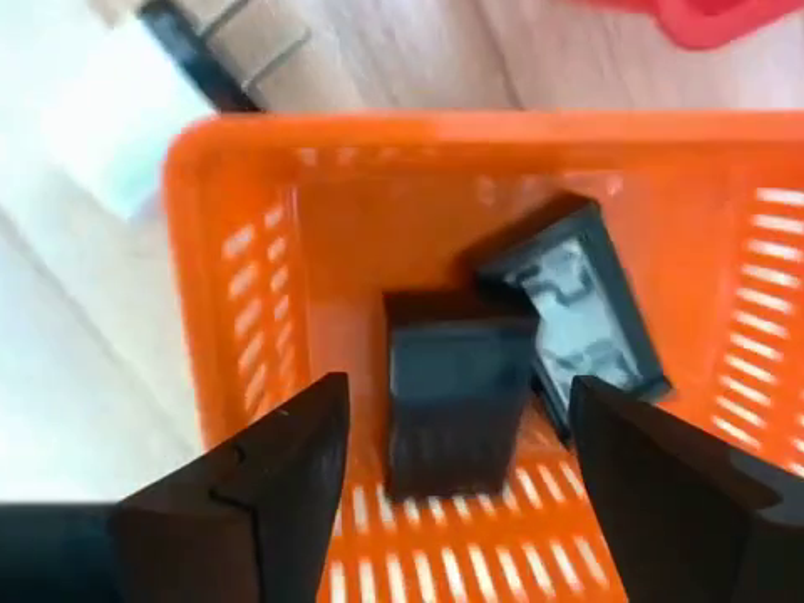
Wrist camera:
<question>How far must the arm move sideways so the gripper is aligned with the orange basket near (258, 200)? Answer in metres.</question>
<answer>left by 0.041 metres</answer>
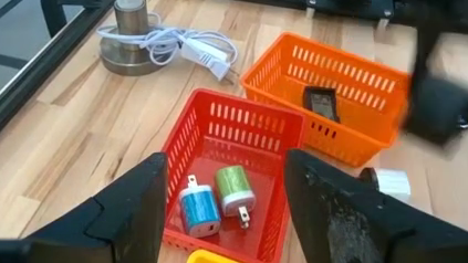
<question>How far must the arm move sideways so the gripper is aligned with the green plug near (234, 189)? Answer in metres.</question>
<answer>right by 0.021 metres</answer>
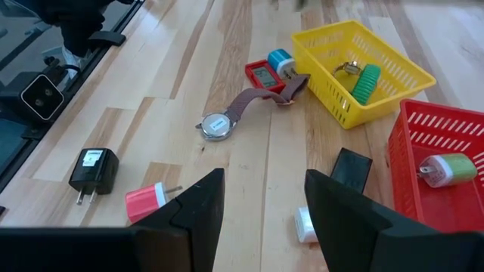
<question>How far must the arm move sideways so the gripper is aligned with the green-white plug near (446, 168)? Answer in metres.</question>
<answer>right by 0.191 metres</answer>
